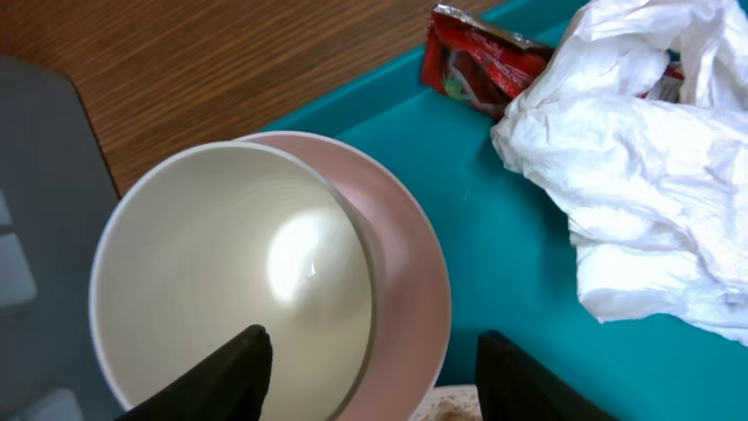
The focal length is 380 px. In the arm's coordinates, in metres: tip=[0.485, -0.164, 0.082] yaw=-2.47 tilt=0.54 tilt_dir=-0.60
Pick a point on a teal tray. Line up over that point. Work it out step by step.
Teal tray: at (658, 370)
Where the gripper would land: (387, 318)
Offset right in the picture ~ 0.106 m
Offset up in the picture ~ -0.027 m
Picture right, in the arm's axes = (cos(yaw), sin(yaw)) = (cos(-2.47), sin(-2.47)) = (-0.783, -0.622)
Picture up, in the arm's axes = (-sin(yaw), cos(yaw)) = (0.622, -0.783)
Move = offset right * picture right + offset up * picture up = 0.106 * (-0.783, -0.622) + (-0.027) * (0.622, -0.783) = (-0.100, -0.045) m
New position = tip + move = (0.485, -0.164) + (-0.100, -0.045) = (0.385, -0.209) m
Length of the move = sqrt((-0.100)**2 + (-0.045)**2) = 0.110 m
Already lined up (within 0.02 m)? 0.110 >= 0.02, so no
